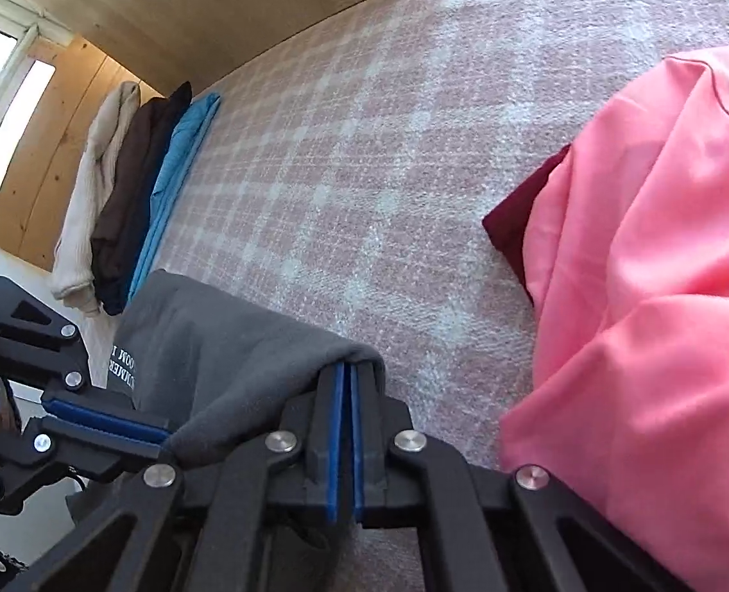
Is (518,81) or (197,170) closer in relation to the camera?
(518,81)

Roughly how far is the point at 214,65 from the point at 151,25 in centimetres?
10.2

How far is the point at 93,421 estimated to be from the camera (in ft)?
0.43

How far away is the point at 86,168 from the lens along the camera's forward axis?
33.5 cm

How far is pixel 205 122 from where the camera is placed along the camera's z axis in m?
0.37

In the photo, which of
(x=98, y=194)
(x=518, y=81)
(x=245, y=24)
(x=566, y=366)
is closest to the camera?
(x=566, y=366)

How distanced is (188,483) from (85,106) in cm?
73.3

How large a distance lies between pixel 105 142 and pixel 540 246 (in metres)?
0.45

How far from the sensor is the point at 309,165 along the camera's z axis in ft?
0.68

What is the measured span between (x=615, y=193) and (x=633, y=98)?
0.092 ft

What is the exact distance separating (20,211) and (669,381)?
0.81 meters

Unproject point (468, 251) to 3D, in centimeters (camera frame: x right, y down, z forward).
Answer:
(3.4, -1.4, 12.7)

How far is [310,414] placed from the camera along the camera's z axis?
0.306ft

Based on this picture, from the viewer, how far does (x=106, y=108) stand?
341mm

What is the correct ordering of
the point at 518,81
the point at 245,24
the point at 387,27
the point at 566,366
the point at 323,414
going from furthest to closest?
the point at 245,24, the point at 387,27, the point at 518,81, the point at 323,414, the point at 566,366

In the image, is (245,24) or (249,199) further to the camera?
(245,24)

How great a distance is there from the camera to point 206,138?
1.210 feet

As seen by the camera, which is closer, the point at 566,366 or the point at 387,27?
the point at 566,366

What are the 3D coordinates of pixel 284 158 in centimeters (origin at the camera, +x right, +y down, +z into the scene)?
(-4.9, -8.5, 23.1)

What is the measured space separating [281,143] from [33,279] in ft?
2.05

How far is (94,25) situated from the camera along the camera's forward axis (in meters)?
0.37

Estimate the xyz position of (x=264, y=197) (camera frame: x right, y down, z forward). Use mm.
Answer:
(-62, -61, 234)

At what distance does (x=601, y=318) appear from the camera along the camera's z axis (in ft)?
0.24
